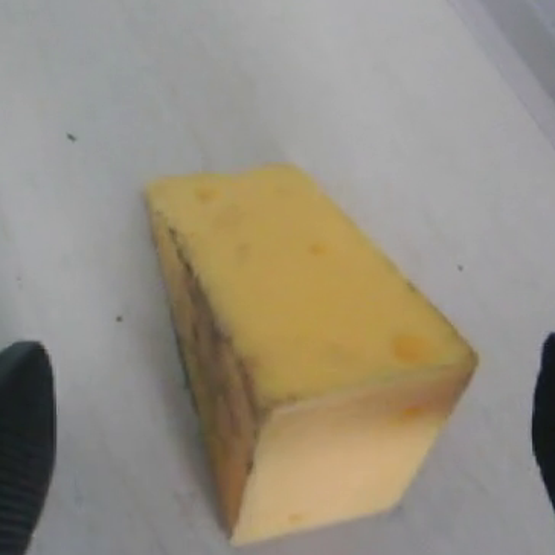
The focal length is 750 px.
Operator: How much left-right adjustment before the fingers are lined up with the yellow sponge at pixel 305,342? [mm] Tell me briefly.
Robot: Measured left/right from the fingertips, the yellow sponge at pixel 305,342 sits 1 mm right.
